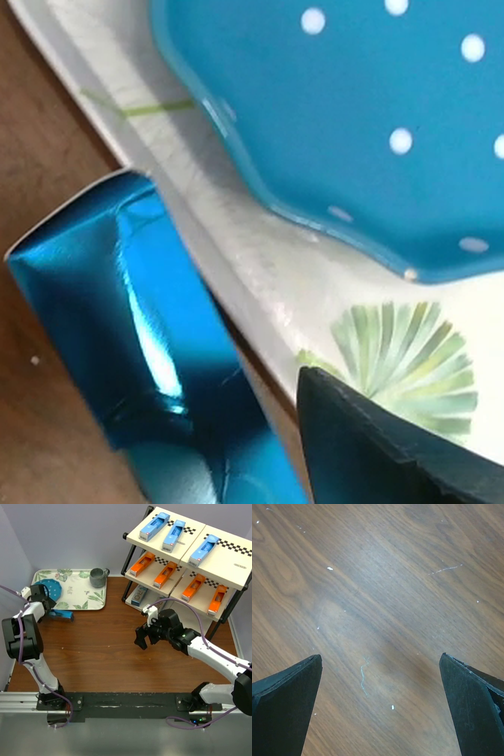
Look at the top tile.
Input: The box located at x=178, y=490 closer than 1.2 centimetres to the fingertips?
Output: No.
